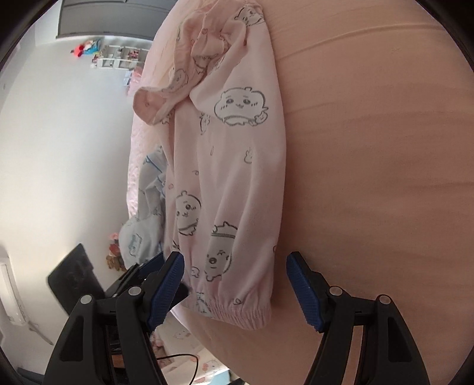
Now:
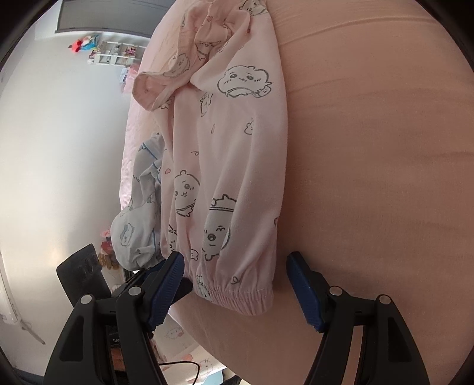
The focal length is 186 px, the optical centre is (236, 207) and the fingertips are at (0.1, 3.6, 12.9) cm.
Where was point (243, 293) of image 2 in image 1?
[246, 312]
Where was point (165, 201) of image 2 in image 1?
[169, 217]
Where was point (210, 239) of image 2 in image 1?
[211, 262]
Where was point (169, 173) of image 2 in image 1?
[172, 188]
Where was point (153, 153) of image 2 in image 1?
[157, 166]
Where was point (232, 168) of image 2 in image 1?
[232, 196]
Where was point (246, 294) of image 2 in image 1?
[248, 312]
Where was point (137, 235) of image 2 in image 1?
[145, 246]
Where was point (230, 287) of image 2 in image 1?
[233, 306]
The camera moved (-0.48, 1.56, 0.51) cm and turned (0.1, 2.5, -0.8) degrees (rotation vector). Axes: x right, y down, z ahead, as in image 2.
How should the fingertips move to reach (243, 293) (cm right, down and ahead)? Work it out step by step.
Match in image 1: (246, 312)
Lens distortion: too large to triangulate
Depth by eye ~ 11.2 cm
Right of the camera ~ 0.5 cm
Down from the camera ~ 5.7 cm
From the fingertips = (right, down, depth) - fingertips = (0.5, 5.7, 11.2) - (0.1, 3.6, 12.9) = (0.4, 2.1, -1.7) cm
Would closing now pinch that exact spot? maybe
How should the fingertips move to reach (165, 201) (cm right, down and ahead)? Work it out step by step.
Match in image 1: (169, 217)
Lens distortion: small
Without the rotation = (169, 217) rotated by (-0.1, -2.5, 0.8) degrees = (160, 216)
Parallax in y = 216 - 201 = 15 px
Pixels from centre = 216 - 207 = 9 px
Depth = (focal length * move down - pixels from centre * move ahead) / parallax = (186 * 1.56 - 9 * 0.51) / 15 = (290.16 - 4.59) / 15 = 285.57 / 15 = 19.0 cm
Right of the camera ~ -7.7 cm
Down from the camera ~ -0.6 cm
From the fingertips = (right, down, depth) - fingertips = (-7.7, -0.6, 19.0) - (0.1, 3.6, 12.9) = (-7.8, -4.2, 6.1) cm
Would closing now pinch that exact spot? no
